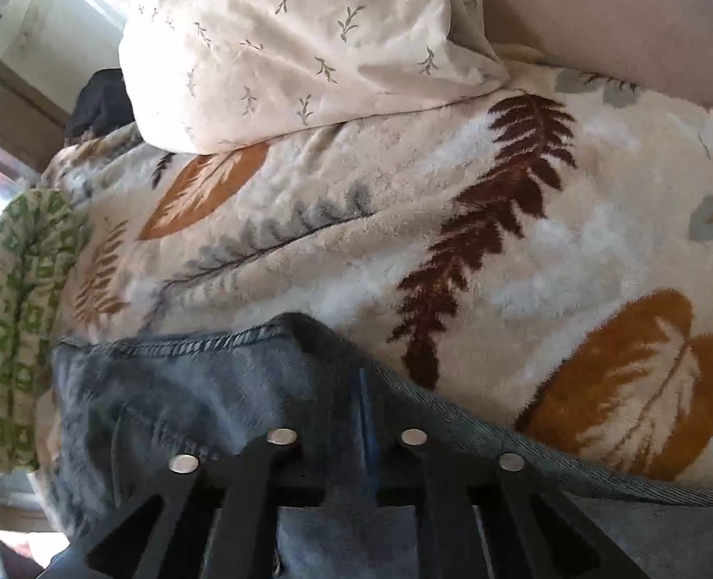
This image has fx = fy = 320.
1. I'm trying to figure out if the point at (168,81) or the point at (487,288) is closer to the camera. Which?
The point at (487,288).
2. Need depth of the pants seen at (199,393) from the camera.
157 mm.
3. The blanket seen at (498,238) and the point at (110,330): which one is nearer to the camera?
The blanket seen at (498,238).
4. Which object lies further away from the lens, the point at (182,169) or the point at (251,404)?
The point at (182,169).
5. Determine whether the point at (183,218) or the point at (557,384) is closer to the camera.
The point at (557,384).
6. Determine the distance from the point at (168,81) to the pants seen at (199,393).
260 mm.
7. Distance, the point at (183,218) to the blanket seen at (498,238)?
255 mm.
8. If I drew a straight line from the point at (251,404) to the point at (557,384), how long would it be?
140 mm.
